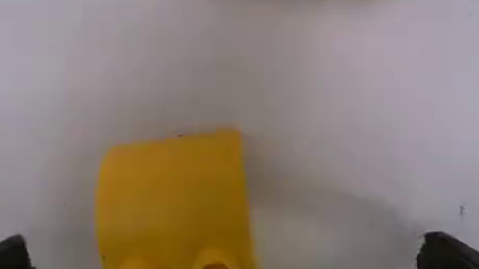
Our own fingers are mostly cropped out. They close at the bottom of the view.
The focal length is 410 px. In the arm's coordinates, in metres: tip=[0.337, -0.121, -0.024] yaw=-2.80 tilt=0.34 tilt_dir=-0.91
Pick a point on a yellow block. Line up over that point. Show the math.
Yellow block: at (172, 204)
Spot straight below the gripper: (227, 256)
Gap right in the image ≈ -0.009 m
Gap up in the image ≈ 0.016 m
Image right, in the arm's axes = (cos(yaw), sin(yaw)) = (cos(-2.80), sin(-2.80)) = (-0.942, -0.335)
Image up, in the arm's axes = (-sin(yaw), cos(yaw)) = (0.335, -0.942)
Move = gap right × image right + gap up × image up = -0.009 × (-0.942, -0.335) + 0.016 × (0.335, -0.942) = (0.014, -0.012) m
New position = tip + move = (0.337, -0.121) + (0.014, -0.012) = (0.351, -0.133) m
Distance to move = √(0.014² + (-0.012)²) = 0.018 m
Lined up before the move (within 0.02 m)? 0.018 < 0.02, so yes
